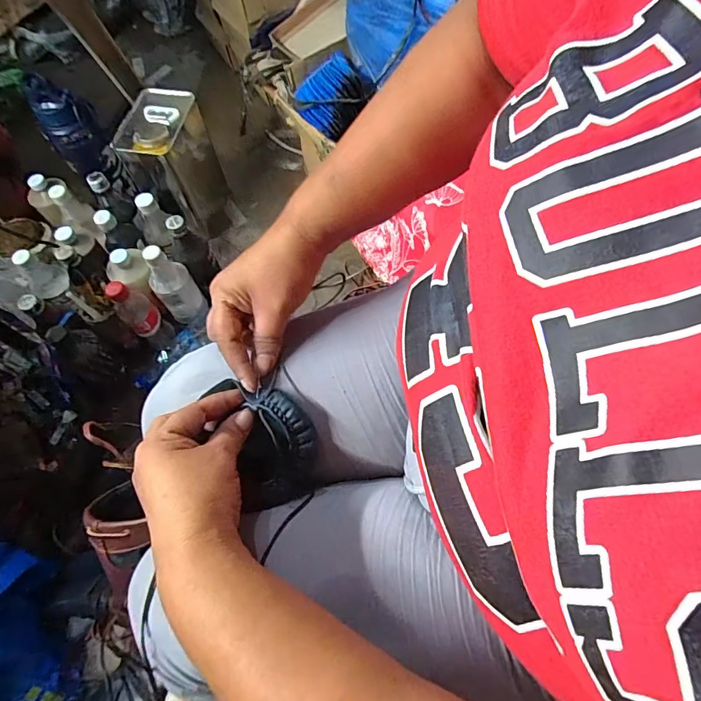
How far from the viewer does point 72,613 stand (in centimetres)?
63.5

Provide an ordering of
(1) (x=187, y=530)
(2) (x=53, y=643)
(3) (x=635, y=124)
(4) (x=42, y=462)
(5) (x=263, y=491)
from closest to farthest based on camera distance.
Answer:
1. (3) (x=635, y=124)
2. (1) (x=187, y=530)
3. (5) (x=263, y=491)
4. (2) (x=53, y=643)
5. (4) (x=42, y=462)

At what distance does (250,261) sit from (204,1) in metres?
1.055

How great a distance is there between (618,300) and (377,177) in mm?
210

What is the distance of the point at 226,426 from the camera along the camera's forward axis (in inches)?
12.58

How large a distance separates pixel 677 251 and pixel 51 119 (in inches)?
36.72

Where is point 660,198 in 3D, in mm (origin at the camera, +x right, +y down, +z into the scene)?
(98, -48, 141)

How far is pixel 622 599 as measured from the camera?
0.127 meters

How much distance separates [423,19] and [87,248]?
654 millimetres

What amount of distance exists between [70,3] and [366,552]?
39.82 inches

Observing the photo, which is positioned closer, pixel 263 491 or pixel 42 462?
pixel 263 491

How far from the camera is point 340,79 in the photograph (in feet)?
2.466

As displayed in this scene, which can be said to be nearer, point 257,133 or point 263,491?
point 263,491

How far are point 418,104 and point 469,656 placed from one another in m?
0.354

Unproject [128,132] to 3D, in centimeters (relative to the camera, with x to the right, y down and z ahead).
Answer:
(-38.2, -37.5, 76.7)

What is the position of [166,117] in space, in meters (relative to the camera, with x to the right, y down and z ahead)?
(-0.324, -0.410, 0.786)

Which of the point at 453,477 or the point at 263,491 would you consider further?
the point at 263,491

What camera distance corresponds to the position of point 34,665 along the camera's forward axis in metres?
0.593

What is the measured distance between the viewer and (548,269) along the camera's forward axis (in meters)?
0.162

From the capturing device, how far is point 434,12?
0.591 m

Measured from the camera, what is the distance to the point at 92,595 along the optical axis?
0.631m

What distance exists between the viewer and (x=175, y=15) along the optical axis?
1.274 m

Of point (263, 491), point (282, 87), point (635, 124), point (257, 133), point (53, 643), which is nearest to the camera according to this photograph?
point (635, 124)
